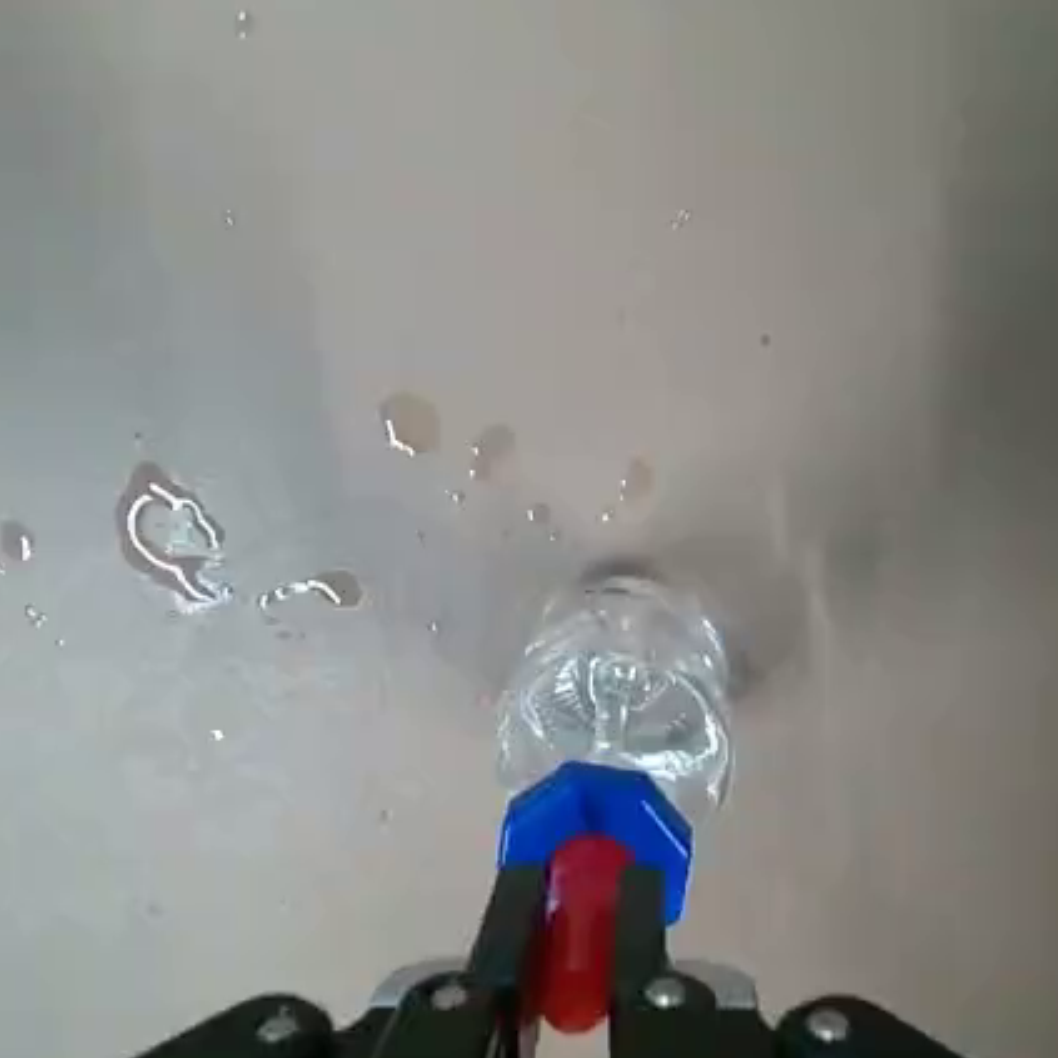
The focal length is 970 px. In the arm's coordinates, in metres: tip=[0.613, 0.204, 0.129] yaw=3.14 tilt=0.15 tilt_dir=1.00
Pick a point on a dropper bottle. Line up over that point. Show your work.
Dropper bottle: pixel (616, 696)
Spot straight below the gripper: (585, 913)
Offset right in the image ≈ -0.002 m
Offset up in the image ≈ 0.012 m
Image right, in the arm's axes = (cos(yaw), sin(yaw)) = (cos(3.14), sin(3.14)) = (-1.000, 0.002)
Image up, in the arm's axes = (-sin(yaw), cos(yaw)) = (-0.002, -1.000)
Move = offset right × image right + offset up × image up = -0.002 × (-1.000, 0.002) + 0.012 × (-0.002, -1.000) = (0.002, -0.012) m
Target = tip + move = (0.613, 0.204) + (0.002, -0.012) = (0.615, 0.192) m
Distance to move = √(0.002² + (-0.012)²) = 0.012 m
Lined up before the move (within 0.02 m)? 0.012 < 0.02, so yes
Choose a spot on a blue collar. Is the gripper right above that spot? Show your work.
Blue collar: pixel (591, 829)
Spot straight below the gripper: (585, 913)
Offset right in the image ≈ -0.001 m
Offset up in the image ≈ 0.006 m
Image right, in the arm's axes = (cos(yaw), sin(yaw)) = (cos(3.14), sin(3.14)) = (-1.000, 0.002)
Image up, in the arm's axes = (-sin(yaw), cos(yaw)) = (-0.002, -1.000)
Move = offset right × image right + offset up × image up = -0.001 × (-1.000, 0.002) + 0.006 × (-0.002, -1.000) = (0.001, -0.006) m
Target = tip + move = (0.613, 0.204) + (0.001, -0.006) = (0.614, 0.198) m
Distance to move = √(0.001² + (-0.006)²) = 0.006 m
Lined up (within 0.02 m)? 0.006 < 0.02, so yes
